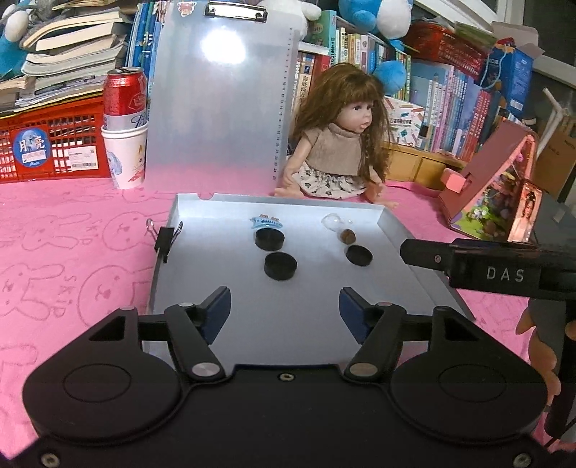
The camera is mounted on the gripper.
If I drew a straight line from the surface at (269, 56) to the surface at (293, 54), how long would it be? ~1.6 inches
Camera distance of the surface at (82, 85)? Roughly 11.0 inches from the viewpoint.
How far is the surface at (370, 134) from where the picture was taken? I'd say 16.9 inches.
